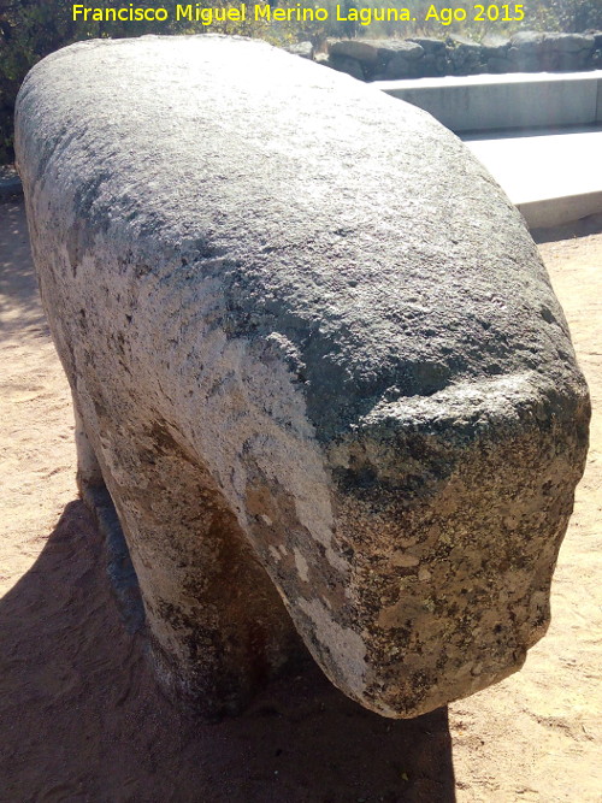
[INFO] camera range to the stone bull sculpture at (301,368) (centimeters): 240
